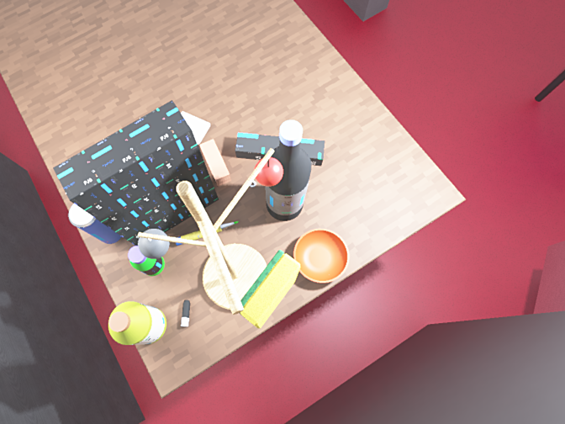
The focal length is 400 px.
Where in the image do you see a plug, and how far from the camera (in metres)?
(186, 313), 0.736 metres

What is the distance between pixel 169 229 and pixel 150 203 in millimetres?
153

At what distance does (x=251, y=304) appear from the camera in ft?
1.247

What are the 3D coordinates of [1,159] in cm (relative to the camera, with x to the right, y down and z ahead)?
(-102.9, -19.2, 137.1)

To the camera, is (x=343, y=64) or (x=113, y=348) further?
(x=113, y=348)

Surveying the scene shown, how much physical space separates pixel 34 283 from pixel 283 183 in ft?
2.936

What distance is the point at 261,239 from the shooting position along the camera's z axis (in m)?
0.796

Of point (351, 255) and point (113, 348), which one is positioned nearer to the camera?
point (351, 255)

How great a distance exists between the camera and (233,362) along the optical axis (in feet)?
4.487

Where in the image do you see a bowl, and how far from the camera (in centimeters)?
[321,255], 78.5 centimeters

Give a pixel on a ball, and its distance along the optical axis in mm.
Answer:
(153, 245), 524 mm

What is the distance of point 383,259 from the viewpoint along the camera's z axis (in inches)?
58.77

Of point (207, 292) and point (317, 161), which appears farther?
point (317, 161)

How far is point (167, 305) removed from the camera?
0.751 meters

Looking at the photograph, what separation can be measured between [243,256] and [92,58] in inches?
24.16

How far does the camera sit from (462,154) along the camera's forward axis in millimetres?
1630

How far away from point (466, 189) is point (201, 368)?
126.6 cm

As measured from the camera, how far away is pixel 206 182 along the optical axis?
2.345 ft

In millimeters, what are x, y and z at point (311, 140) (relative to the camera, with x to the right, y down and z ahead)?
(59, -148, 827)

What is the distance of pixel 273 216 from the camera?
0.803 metres
